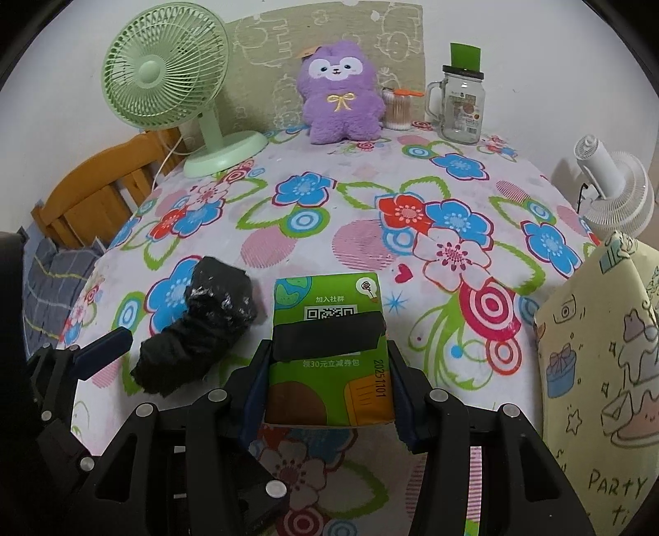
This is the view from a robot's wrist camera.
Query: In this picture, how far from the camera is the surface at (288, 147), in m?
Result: I'd say 0.397 m.
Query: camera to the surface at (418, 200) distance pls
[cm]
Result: Roughly 25.1 cm.
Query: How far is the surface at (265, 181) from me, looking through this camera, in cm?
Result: Depth: 31.8 cm.
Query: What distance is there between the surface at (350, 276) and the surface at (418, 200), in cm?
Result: Just about 17.5 cm.
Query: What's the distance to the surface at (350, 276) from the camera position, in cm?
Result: The surface at (350, 276) sits about 12.5 cm away.
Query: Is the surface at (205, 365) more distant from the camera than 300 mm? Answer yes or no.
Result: No.
